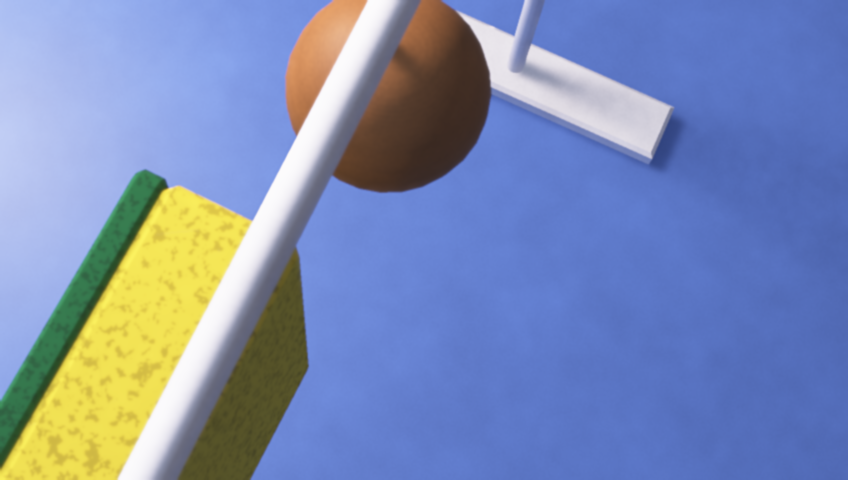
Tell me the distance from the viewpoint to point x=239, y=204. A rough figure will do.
~0.67 m
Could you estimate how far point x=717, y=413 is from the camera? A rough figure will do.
~0.65 m
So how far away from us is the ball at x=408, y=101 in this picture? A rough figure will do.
~0.27 m
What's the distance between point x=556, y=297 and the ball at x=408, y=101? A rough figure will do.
~0.40 m
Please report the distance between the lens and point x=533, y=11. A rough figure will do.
~0.61 m
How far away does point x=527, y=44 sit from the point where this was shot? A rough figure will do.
~0.65 m
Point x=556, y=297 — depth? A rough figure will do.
~0.66 m
